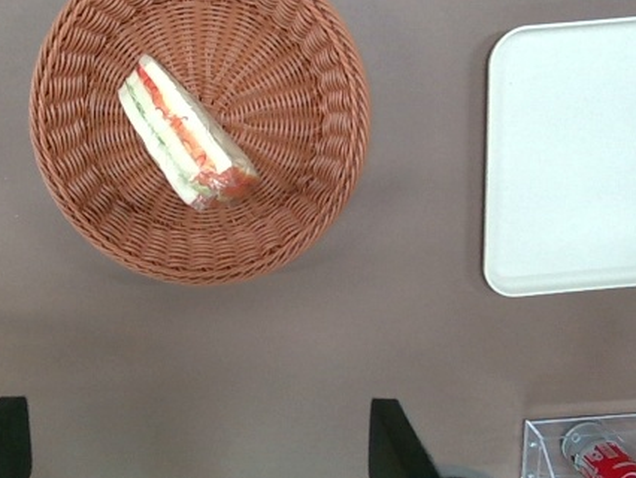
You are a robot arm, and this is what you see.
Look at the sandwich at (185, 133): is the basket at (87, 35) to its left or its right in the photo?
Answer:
Left
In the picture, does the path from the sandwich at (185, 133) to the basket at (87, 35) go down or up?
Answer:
Up
